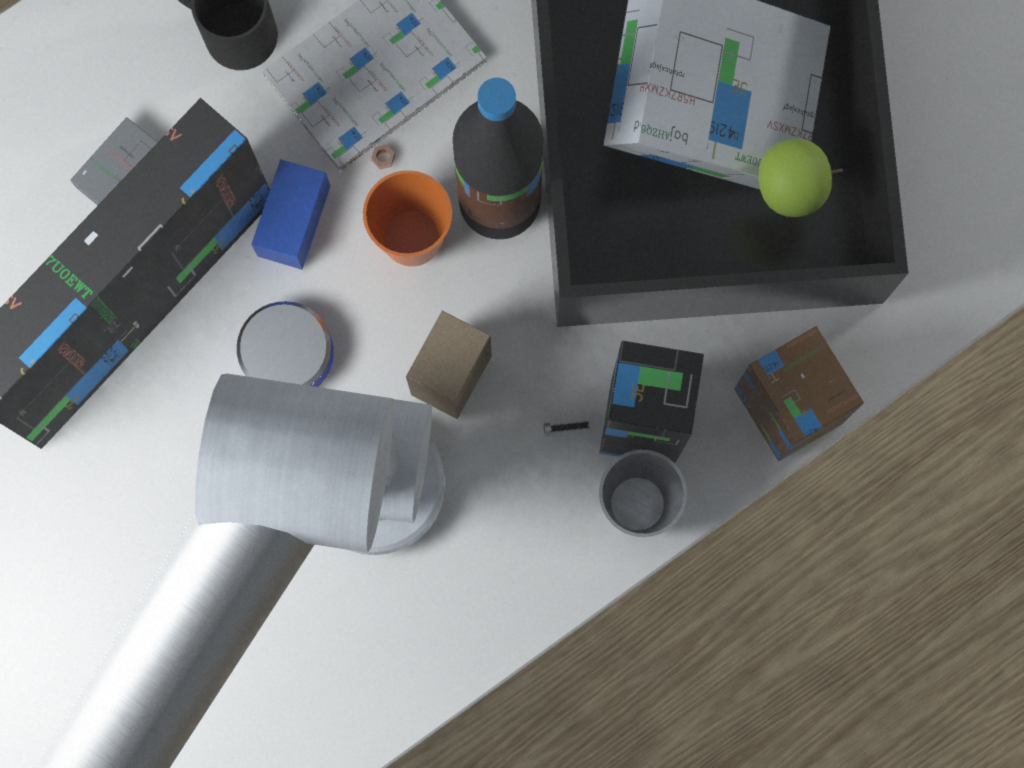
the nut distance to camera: 1.9 metres
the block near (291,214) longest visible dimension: 0.1 metres
